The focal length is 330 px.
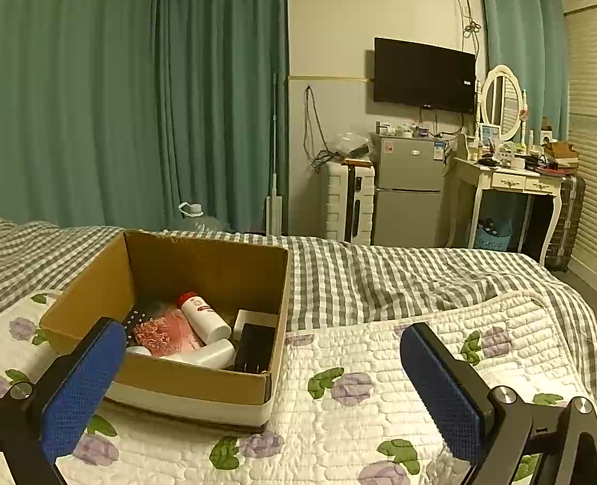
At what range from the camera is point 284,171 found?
7.309 ft

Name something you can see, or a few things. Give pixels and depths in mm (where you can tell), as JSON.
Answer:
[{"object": "bed", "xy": [399, 284]}, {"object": "white quilt", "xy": [318, 465], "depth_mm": 246}, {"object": "cardboard box", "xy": [179, 383], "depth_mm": 240}]

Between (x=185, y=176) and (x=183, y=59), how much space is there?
86.8 centimetres

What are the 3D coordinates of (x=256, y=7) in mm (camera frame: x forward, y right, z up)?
(1833, -248, 1610)

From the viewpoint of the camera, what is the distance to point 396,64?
1.850 meters

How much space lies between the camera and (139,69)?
172.5 cm

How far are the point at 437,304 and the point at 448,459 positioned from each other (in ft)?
0.729

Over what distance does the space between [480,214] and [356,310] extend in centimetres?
193.6

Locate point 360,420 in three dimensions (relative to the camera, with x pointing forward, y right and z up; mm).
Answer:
(292, 66, -177)

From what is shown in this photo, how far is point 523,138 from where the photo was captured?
6.186 feet

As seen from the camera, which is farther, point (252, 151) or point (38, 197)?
point (252, 151)

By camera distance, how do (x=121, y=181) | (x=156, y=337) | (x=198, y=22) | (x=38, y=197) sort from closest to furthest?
(x=156, y=337) < (x=38, y=197) < (x=121, y=181) < (x=198, y=22)

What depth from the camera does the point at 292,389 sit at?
336 millimetres

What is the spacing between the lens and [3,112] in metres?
0.776

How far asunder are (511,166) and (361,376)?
6.616 feet

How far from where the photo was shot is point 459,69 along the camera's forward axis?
1818 millimetres

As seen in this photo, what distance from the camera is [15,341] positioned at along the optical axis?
29.4cm
